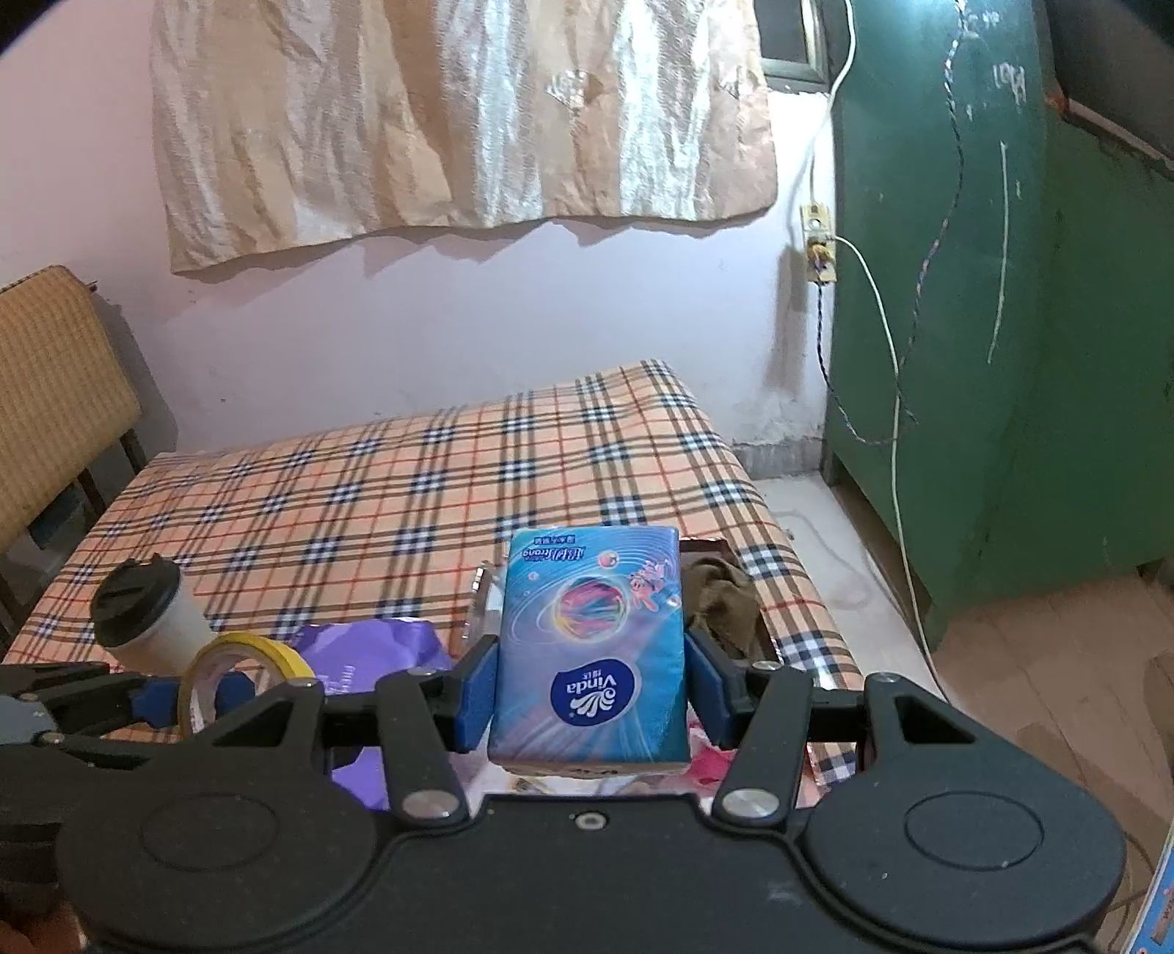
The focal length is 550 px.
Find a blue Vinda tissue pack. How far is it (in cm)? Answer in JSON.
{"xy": [593, 630], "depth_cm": 13.0}
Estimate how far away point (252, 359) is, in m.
1.00
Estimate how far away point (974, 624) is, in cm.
81.4
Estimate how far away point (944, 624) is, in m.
0.76
